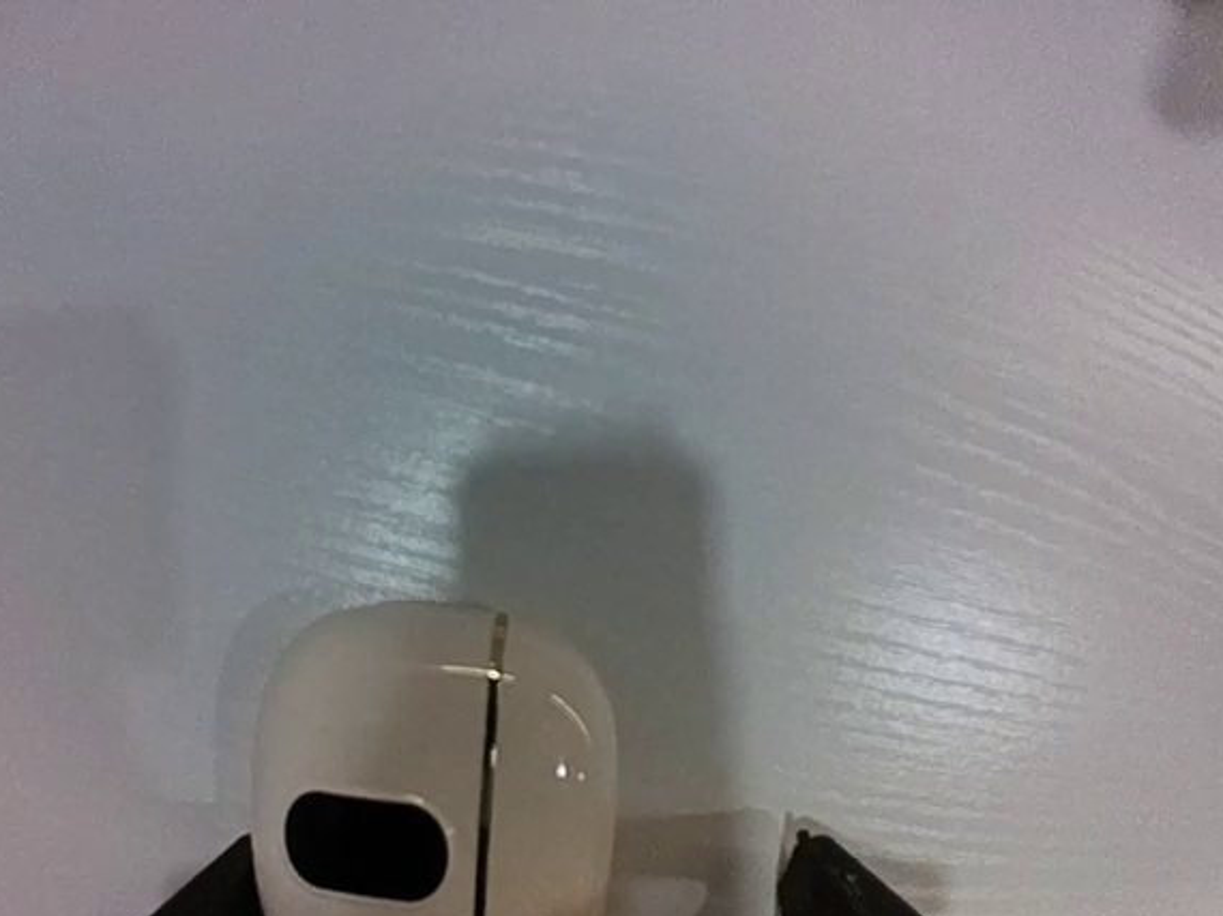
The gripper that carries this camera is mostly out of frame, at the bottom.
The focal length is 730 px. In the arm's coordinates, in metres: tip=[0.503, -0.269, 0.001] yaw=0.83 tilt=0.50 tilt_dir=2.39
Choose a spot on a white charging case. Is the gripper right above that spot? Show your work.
White charging case: pixel (436, 756)
Where the gripper would land: (535, 885)
Offset right in the picture ~ -0.011 m
Offset up in the picture ~ 0.024 m
Picture right, in the arm's axes = (cos(yaw), sin(yaw)) = (cos(0.83), sin(0.83)) = (0.675, 0.738)
Picture up, in the arm's axes = (-sin(yaw), cos(yaw)) = (-0.738, 0.675)
Move = offset right * picture right + offset up * picture up = -0.011 * (0.675, 0.738) + 0.024 * (-0.738, 0.675) = (-0.025, 0.008) m
Goal = tip + move = (0.503, -0.269) + (-0.025, 0.008) = (0.478, -0.261) m
Length of the move = sqrt((-0.025)**2 + 0.008**2) = 0.026 m
Lined up (within 0.02 m)? 0.026 >= 0.02, so no
